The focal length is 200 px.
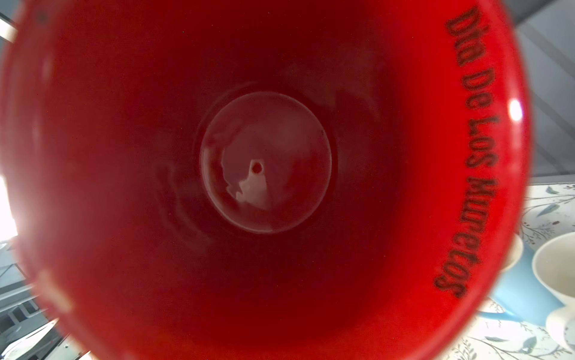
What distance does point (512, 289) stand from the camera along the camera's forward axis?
9.94 inches

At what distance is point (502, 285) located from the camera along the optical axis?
257mm

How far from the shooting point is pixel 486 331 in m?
0.310

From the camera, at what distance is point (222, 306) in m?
0.078

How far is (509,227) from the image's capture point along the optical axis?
0.165ft

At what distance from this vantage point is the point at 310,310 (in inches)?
2.99

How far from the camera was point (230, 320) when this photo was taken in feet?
0.234

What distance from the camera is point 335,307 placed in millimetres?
74

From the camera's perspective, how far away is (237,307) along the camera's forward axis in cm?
8.0
